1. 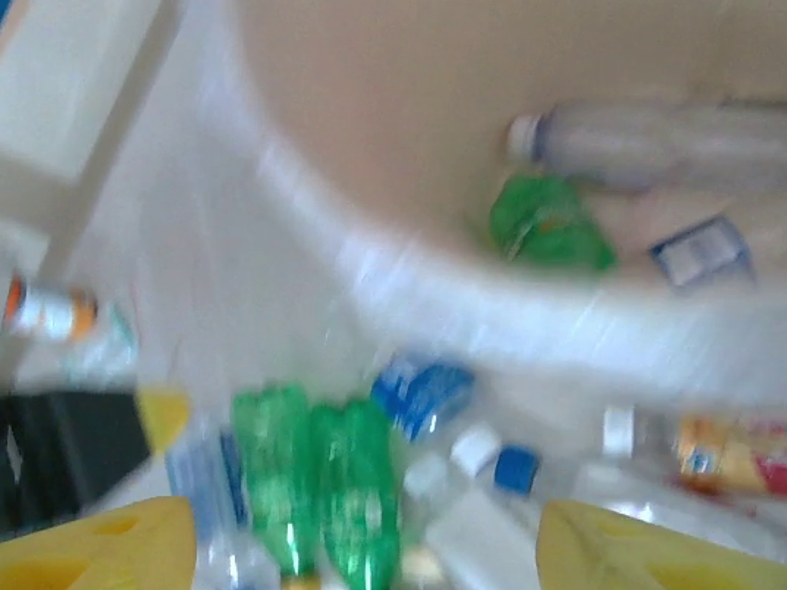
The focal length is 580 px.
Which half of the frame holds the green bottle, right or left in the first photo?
Right
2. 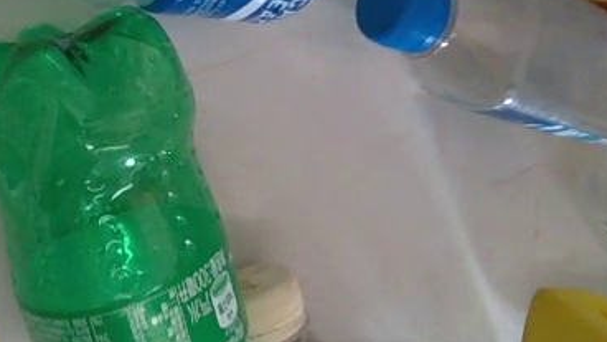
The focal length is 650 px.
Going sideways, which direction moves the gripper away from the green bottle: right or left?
Right
